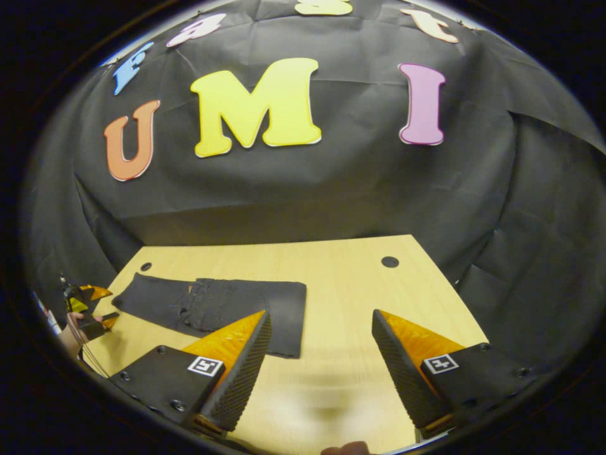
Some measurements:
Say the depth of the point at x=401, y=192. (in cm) The point at x=401, y=192 sits 56.3 centimeters from the camera.
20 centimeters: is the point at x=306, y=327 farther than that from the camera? Yes.
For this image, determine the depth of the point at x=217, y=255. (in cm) The camera is separated from the point at x=217, y=255 by 65.1 centimeters.
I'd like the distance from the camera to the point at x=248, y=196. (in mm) From the viewpoint of this photo, the point at x=248, y=196 is 587 millimeters away.
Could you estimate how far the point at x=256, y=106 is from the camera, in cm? The point at x=256, y=106 appears at a camera distance of 45.2 centimeters.
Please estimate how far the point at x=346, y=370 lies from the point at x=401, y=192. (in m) The Euclidean distance from the point at x=346, y=370 to the point at x=401, y=192 measures 0.555 meters.
